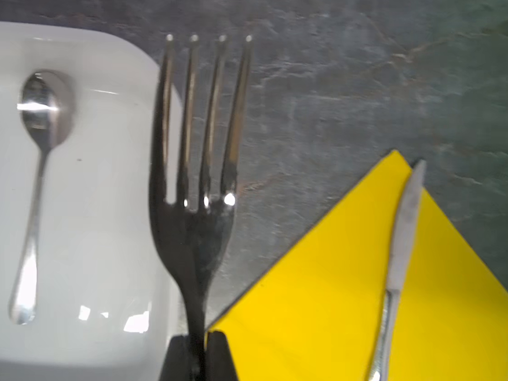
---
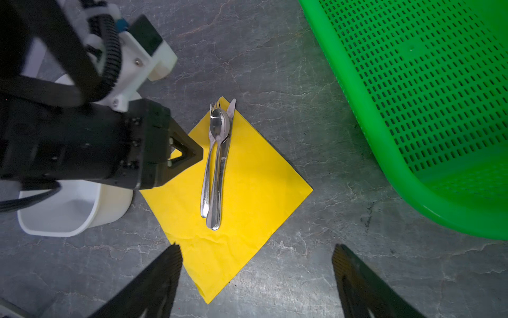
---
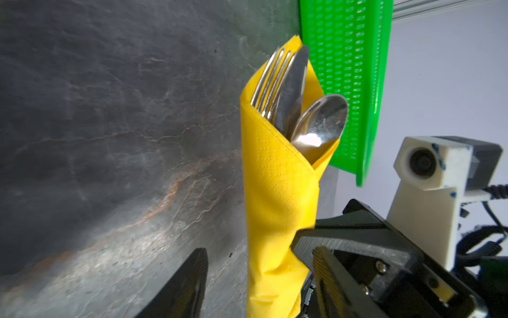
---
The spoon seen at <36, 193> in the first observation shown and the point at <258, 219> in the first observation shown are 15.8 cm apart.
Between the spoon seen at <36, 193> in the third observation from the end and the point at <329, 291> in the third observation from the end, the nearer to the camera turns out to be the spoon seen at <36, 193> in the third observation from the end.
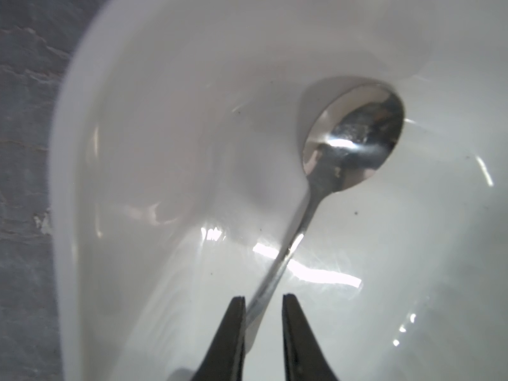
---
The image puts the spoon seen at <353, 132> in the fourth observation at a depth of 8.2 cm.
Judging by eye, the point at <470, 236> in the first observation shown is 27.4 cm from the camera.
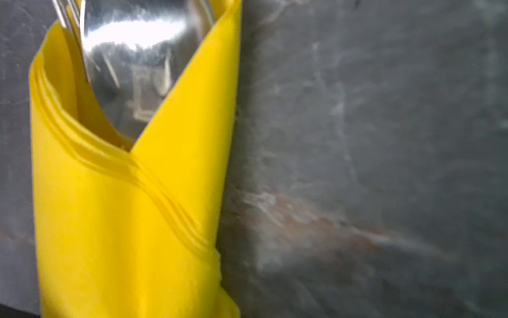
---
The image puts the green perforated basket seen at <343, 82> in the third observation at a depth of 23.9 cm.
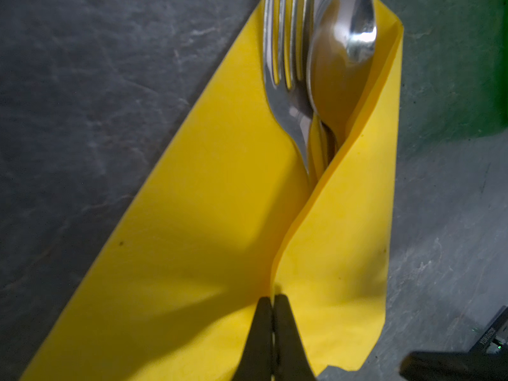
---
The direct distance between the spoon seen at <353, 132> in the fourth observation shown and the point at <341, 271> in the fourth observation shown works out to 7.5 cm.
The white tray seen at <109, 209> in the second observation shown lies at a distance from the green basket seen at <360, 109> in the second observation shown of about 33.9 cm.
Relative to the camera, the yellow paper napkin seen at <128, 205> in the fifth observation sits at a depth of 8.2 cm.
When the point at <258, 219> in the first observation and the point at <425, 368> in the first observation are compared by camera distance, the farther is the point at <425, 368> in the first observation.
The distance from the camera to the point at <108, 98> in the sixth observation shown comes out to 6.8 cm.
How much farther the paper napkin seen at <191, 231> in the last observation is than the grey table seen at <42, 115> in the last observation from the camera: 2.2 cm.
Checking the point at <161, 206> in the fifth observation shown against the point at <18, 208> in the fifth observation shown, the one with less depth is the point at <161, 206> in the fifth observation shown.
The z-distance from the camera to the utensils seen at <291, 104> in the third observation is 10.0 cm.
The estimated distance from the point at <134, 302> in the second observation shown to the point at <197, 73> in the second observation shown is 32.1 cm.
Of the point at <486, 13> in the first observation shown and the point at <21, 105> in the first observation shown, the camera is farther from the point at <486, 13> in the first observation shown.
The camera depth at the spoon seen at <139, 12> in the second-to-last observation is 7.9 cm.
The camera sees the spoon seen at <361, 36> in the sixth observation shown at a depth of 8.0 cm.
